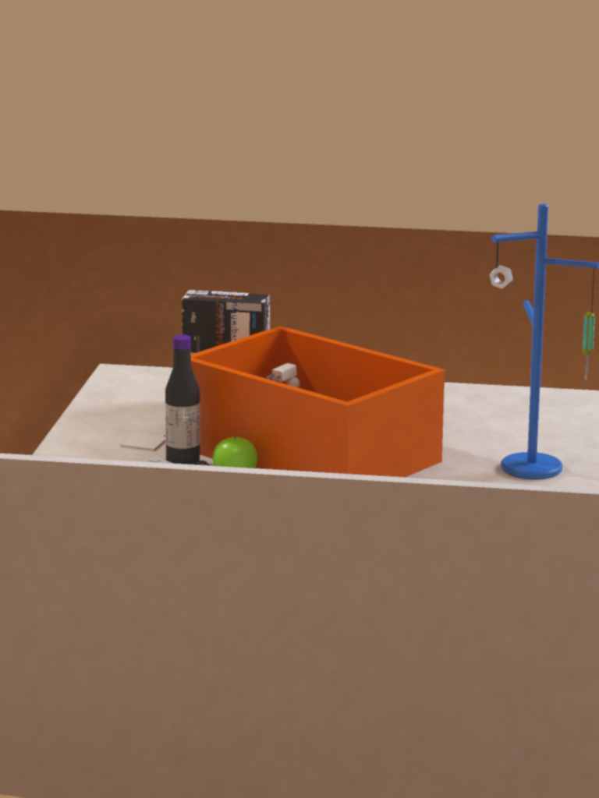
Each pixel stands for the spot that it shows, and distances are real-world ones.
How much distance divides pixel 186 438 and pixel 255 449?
0.12 metres

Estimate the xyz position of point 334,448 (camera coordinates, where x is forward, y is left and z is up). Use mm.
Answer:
(3803, -58, -82)

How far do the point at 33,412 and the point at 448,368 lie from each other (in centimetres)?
128.8

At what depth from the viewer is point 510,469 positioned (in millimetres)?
3933

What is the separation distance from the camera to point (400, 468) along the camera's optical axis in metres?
3.91

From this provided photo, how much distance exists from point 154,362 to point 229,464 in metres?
3.12

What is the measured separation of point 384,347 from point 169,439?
3237mm

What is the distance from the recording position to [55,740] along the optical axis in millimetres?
3548

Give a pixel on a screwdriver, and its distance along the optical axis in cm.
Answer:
(588, 337), 384.4 cm

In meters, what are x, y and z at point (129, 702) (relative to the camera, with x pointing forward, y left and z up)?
(3.508, 0.260, -0.466)

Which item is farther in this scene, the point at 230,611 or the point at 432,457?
the point at 432,457

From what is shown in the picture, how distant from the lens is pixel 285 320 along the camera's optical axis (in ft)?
24.28

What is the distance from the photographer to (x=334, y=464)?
150.00 inches

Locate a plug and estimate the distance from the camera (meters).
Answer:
(283, 372), 4.067 meters

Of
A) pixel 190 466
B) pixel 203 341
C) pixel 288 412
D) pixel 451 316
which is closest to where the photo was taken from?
pixel 190 466

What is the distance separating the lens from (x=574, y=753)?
11.246 ft

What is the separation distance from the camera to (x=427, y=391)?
3.92 metres

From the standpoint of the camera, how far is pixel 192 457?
394.7 centimetres

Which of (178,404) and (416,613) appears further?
(178,404)
